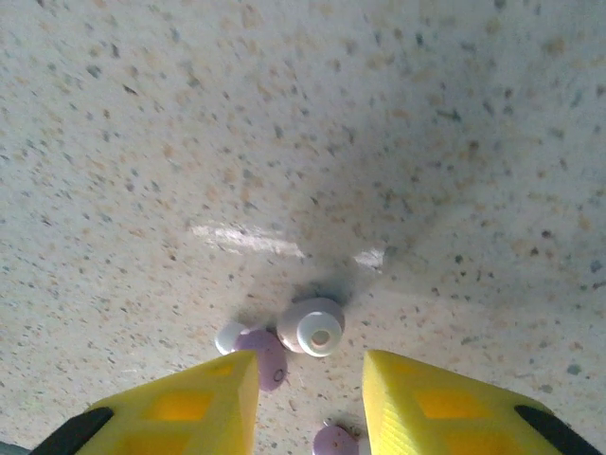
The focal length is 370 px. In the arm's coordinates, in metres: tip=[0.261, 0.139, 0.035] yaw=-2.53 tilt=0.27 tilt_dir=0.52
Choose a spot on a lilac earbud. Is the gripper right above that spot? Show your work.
Lilac earbud: pixel (261, 341)
Spot straight below the gripper: (325, 325)
Error right in the image ~ -0.023 m
Error up in the image ~ -0.013 m
Image right, in the arm's axes = (cos(yaw), sin(yaw)) = (cos(-2.53), sin(-2.53)) = (-0.819, -0.574)
Image up, in the arm's axes = (-sin(yaw), cos(yaw)) = (0.574, -0.819)
Move = error right * image right + error up * image up = -0.023 * (-0.819, -0.574) + (-0.013) * (0.574, -0.819) = (0.011, 0.024) m
Target = tip + move = (0.261, 0.139) + (0.011, 0.024) = (0.272, 0.163) m
Distance to move = sqrt(0.011**2 + 0.024**2) = 0.026 m
Lined up (within 0.02 m)? 0.026 >= 0.02, so no
